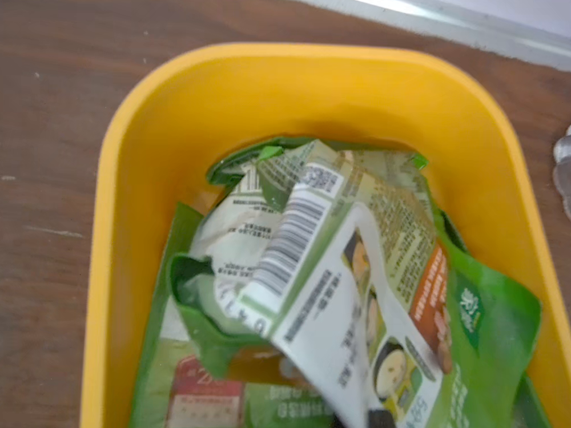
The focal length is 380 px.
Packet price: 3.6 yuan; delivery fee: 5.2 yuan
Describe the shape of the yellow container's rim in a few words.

Rectangular with rounded corners

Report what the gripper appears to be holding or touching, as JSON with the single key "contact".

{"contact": "possibly a crumpled food packet, but the gripper is not clearly visible"}

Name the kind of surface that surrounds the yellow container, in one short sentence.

It is a brown, wood-look surface.

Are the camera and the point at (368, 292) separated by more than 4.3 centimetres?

yep

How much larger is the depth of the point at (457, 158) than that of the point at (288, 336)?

About 10.3 centimetres.

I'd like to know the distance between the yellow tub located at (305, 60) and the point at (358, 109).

Around 4.0 centimetres, point to point.

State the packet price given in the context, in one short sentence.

The packet price is 3.6 yuan.

